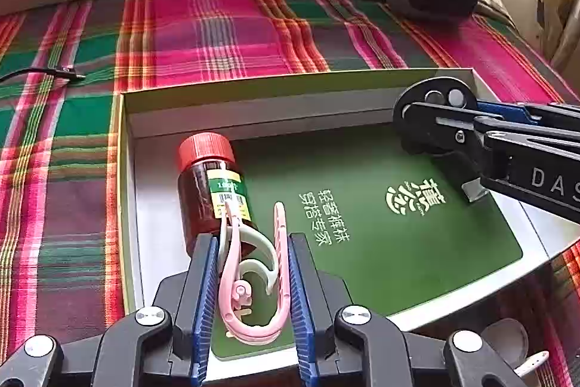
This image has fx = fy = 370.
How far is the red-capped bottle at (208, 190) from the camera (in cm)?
16.3
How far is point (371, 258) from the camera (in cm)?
16.9
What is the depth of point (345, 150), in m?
0.214
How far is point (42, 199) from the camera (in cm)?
17.9
